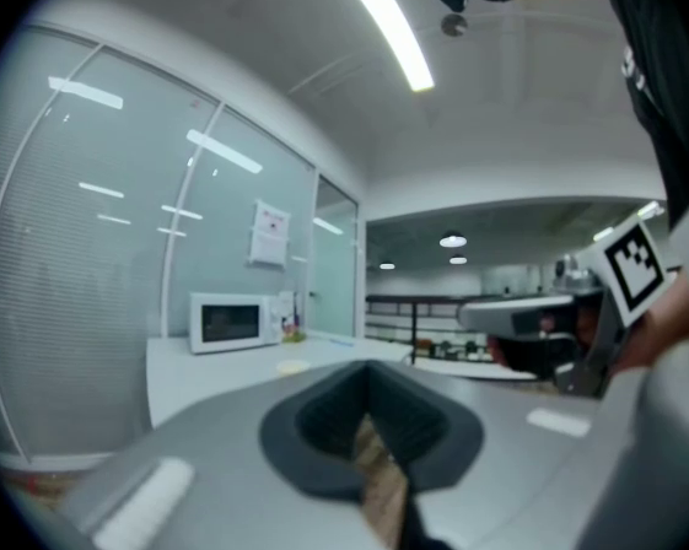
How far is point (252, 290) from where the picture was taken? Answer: ~128 cm
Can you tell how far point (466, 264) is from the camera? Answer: ~541 cm
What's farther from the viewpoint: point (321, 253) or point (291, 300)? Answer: point (321, 253)
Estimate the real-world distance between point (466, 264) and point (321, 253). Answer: ~550 cm
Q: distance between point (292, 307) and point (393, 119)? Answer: ~299 cm
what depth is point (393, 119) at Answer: ~226 cm
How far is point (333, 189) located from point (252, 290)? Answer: ~154 cm
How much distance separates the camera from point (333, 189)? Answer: ~215 cm
